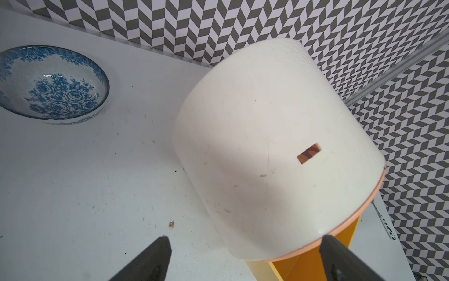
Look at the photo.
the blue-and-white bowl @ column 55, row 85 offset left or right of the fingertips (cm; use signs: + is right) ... -30
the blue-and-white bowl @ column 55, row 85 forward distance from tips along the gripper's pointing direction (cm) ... 21
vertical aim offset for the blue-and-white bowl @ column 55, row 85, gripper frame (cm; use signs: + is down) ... -6
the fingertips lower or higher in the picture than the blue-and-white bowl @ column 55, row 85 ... lower
